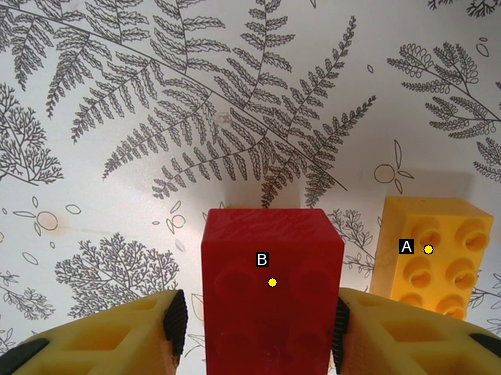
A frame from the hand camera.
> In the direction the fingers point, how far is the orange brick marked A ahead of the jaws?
About 18 millimeters along the axis.
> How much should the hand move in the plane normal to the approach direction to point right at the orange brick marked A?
Approximately 61 millimeters to the right and 6 millimeters up.
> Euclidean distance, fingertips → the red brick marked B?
Close to 19 millimeters.
